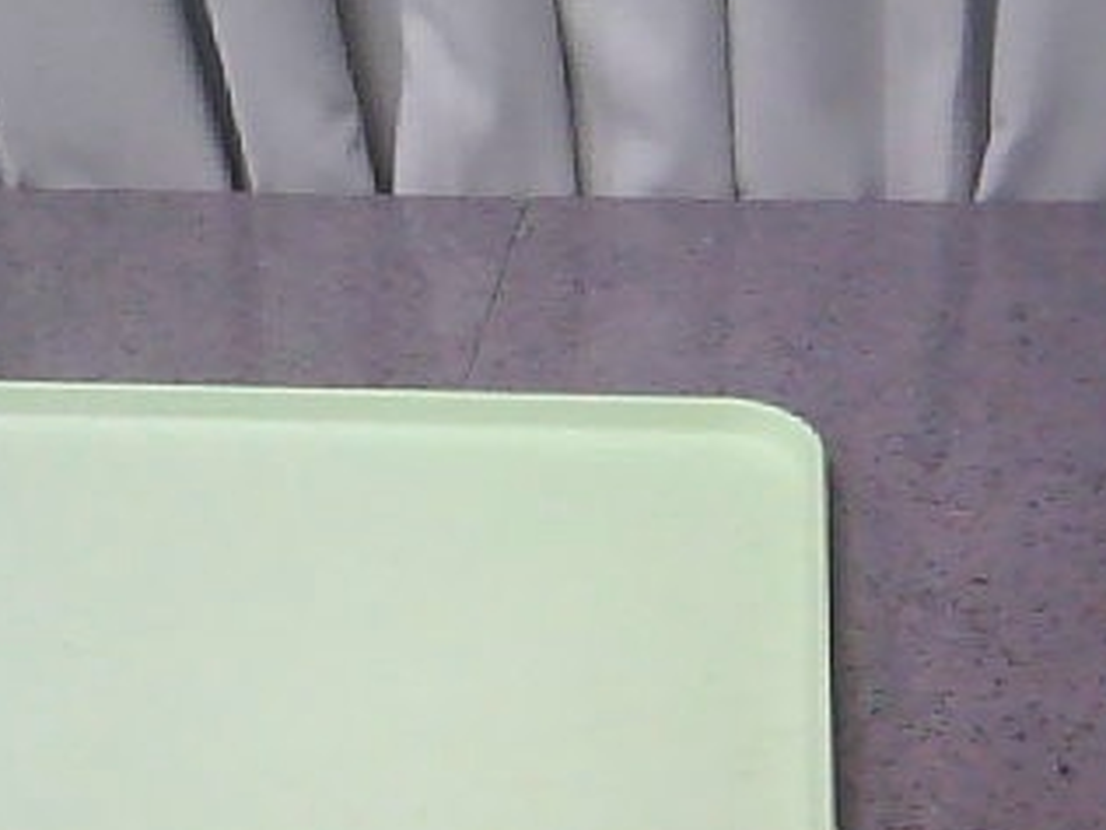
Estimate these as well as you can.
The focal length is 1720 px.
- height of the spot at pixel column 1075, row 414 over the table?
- roughly 0 millimeters
